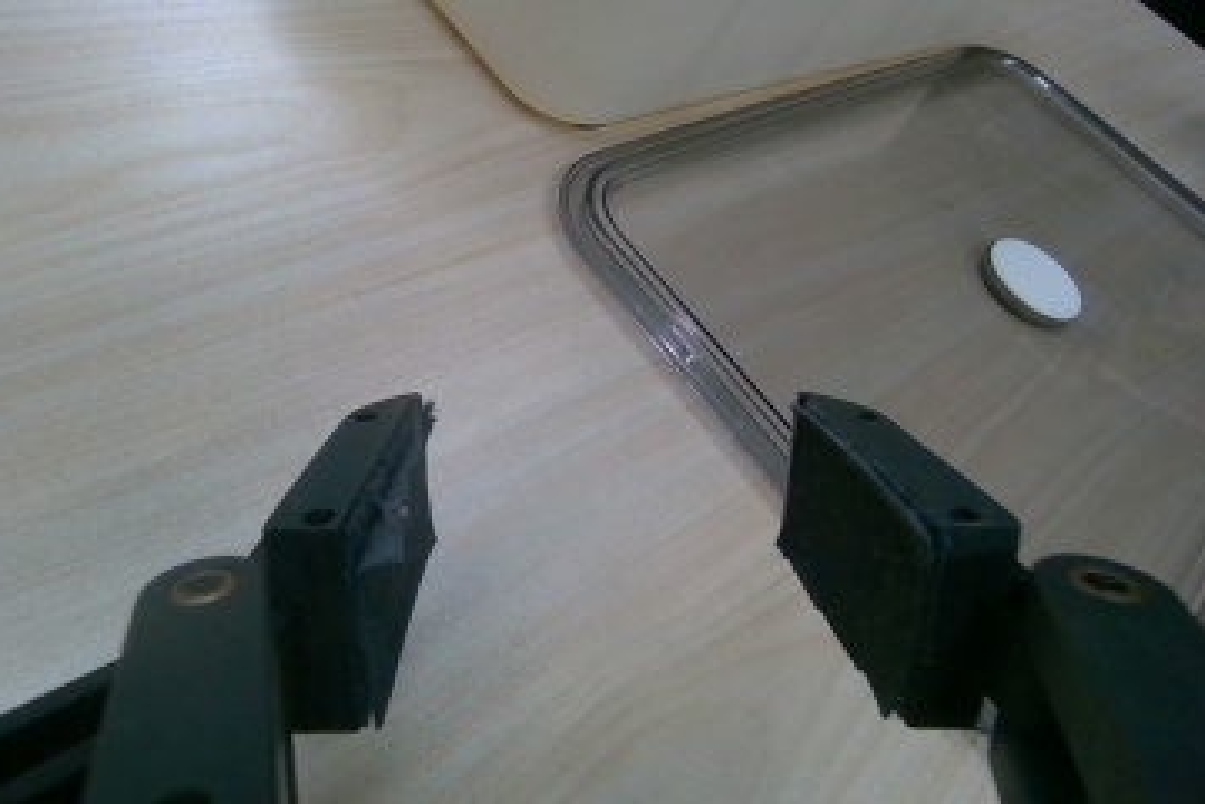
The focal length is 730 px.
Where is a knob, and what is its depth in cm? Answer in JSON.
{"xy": [1032, 279], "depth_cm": 24.8}
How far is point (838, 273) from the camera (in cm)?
22.6
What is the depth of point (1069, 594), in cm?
6.3
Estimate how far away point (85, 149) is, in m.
0.167
